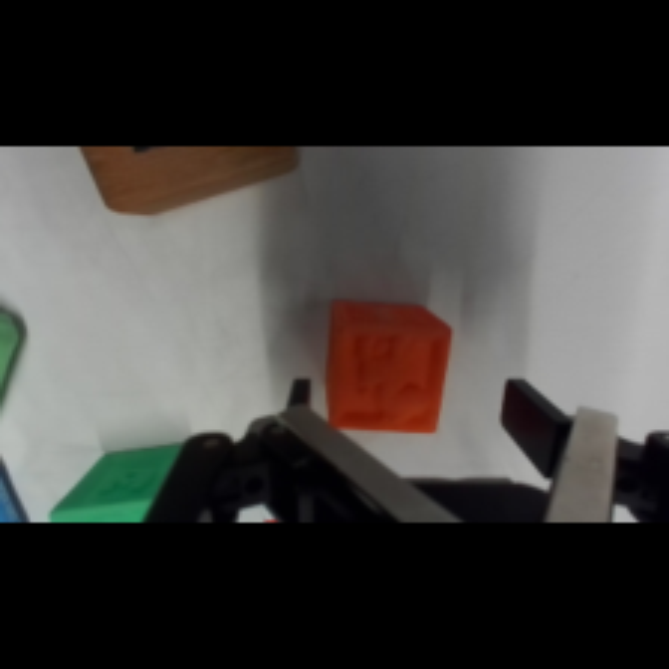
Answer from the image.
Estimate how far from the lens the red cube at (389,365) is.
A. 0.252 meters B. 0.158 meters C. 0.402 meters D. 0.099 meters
B
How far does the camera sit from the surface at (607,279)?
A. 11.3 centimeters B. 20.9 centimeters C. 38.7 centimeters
B
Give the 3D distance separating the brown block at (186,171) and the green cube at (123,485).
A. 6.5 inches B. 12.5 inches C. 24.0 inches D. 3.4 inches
A
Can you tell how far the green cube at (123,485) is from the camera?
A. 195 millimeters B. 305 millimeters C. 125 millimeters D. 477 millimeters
A
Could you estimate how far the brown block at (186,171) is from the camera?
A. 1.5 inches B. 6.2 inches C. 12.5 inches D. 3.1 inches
B
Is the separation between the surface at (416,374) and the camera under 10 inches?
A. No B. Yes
B
